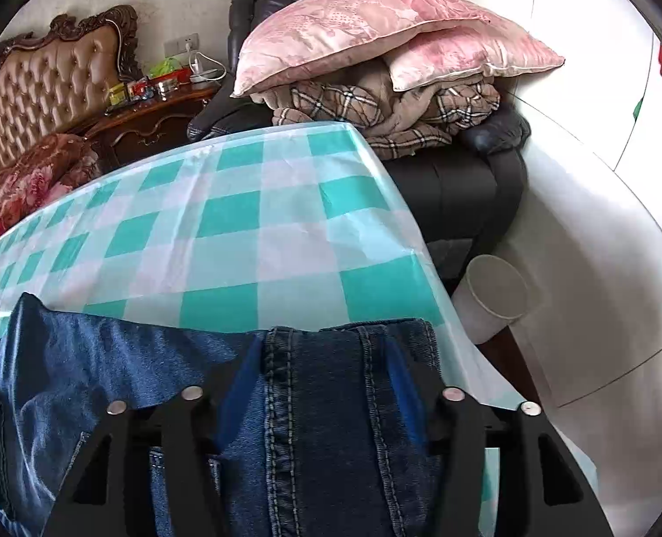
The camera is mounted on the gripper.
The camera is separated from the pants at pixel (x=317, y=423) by 10.0 centimetres.
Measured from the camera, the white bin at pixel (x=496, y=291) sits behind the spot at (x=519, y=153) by 12.5 centimetres.
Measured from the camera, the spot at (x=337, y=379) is 11.2 centimetres away.
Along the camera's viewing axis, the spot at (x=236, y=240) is 21.1 centimetres out.
